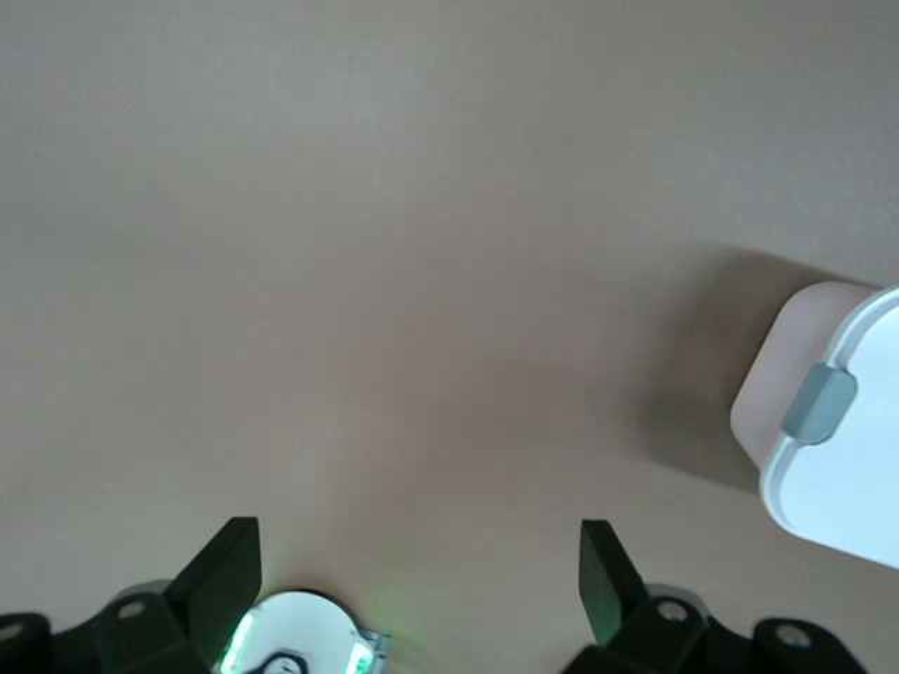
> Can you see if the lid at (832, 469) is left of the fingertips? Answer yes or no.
no
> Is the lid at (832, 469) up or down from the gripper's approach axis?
down
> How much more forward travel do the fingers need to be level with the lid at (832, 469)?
approx. 28.3 cm
